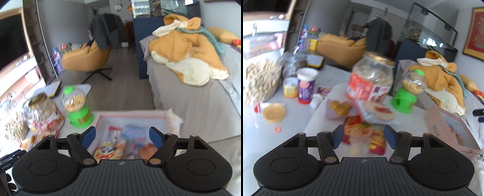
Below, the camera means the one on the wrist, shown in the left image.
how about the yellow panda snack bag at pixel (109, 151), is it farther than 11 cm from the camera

Yes.

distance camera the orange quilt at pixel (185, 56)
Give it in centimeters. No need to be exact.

67 cm.

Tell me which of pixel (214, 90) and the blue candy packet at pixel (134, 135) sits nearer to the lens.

The blue candy packet at pixel (134, 135).

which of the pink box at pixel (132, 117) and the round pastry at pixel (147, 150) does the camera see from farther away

The pink box.

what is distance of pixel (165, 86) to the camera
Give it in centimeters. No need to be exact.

66 cm.

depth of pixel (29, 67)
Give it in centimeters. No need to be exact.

153 cm.

